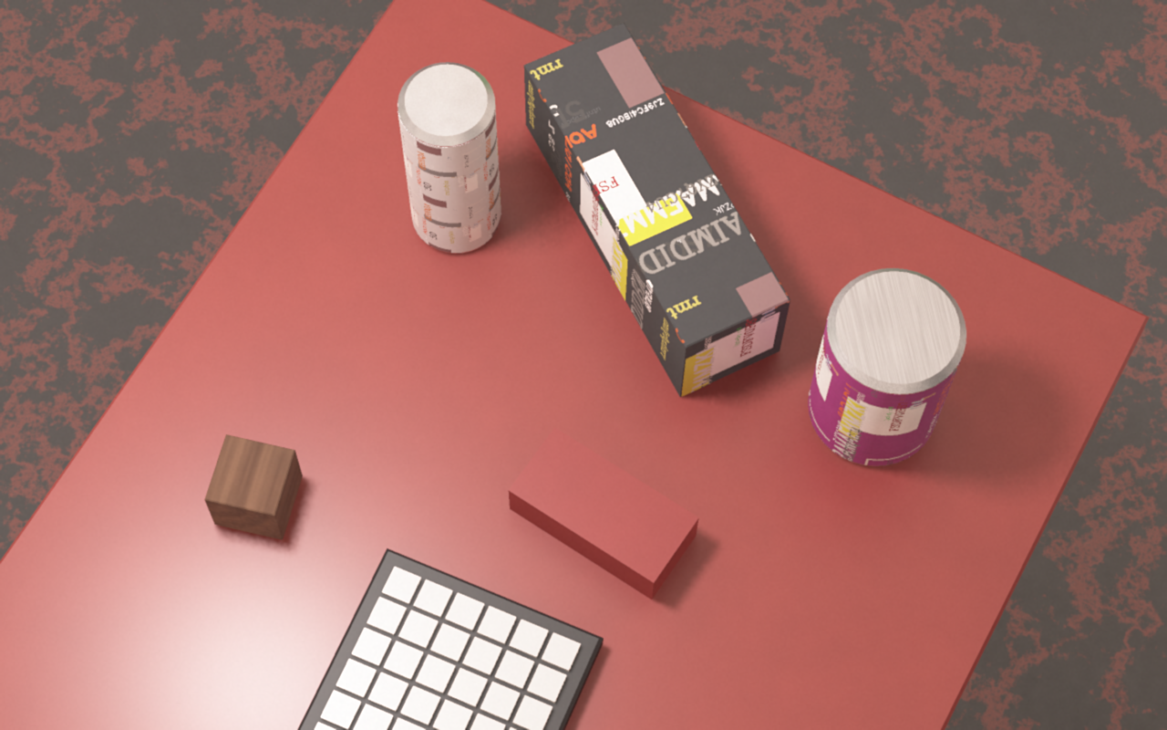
Q: Judge whether the cube at pixel [253, 486] lies more than 0.56 meters away from the camera. (yes/no)
A: Yes.
Q: Estimate how far from the lens the can at pixel [450, 156] is. No need to be exact.
A: Estimated at 1.2 meters.
Q: Tell me how far into the scene the box at pixel [655, 210] sits, measured from the camera. No need to be exact.
A: Looks like 1.2 meters.
Q: please estimate depth for the surface at [956, 495]
No need to be exact.
A: Roughly 1.3 meters.
Q: Which of these is closer to the viewer: the surface at [619, 484] or the surface at [686, 82]?
A: The surface at [619, 484] is the nearer one.
Q: From this vantage point, how far off is the surface at [477, 223]? No need to be exact.
A: Looks like 1.3 meters.
